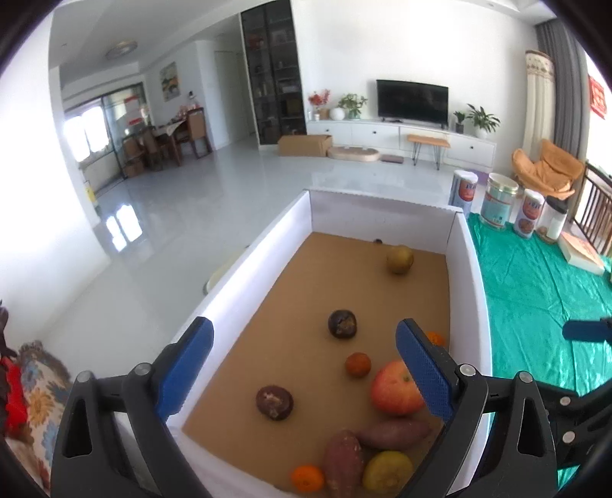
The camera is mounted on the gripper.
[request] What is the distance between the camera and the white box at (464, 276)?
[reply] About 0.257 m from the camera.
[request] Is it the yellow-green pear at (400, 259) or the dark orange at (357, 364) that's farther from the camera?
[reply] The yellow-green pear.
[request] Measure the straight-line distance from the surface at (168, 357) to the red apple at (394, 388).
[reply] Roughly 0.204 m.
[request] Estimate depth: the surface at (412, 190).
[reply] Looks like 1.825 m.
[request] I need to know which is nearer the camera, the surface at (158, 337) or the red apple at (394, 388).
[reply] the red apple at (394, 388)
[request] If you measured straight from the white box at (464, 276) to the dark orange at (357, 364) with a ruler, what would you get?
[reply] The distance is about 0.179 m.
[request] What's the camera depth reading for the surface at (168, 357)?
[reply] The surface at (168, 357) sits about 0.069 m away.
